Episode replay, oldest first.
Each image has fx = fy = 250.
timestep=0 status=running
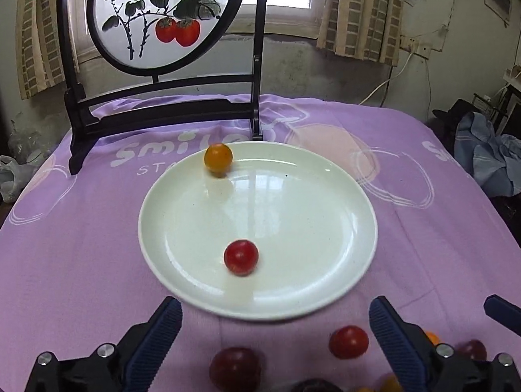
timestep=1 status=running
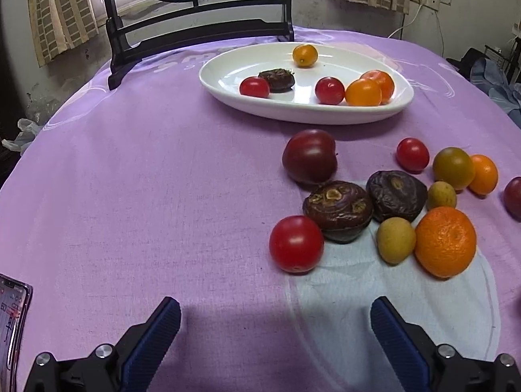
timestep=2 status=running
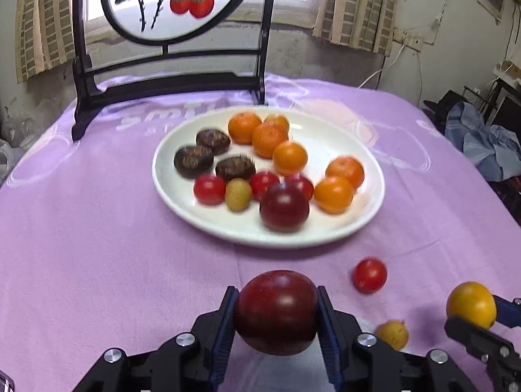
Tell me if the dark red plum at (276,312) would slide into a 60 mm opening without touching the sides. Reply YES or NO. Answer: YES.
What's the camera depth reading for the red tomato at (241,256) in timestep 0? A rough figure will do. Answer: 214 mm.
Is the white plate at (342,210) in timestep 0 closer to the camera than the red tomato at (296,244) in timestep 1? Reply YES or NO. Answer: NO.
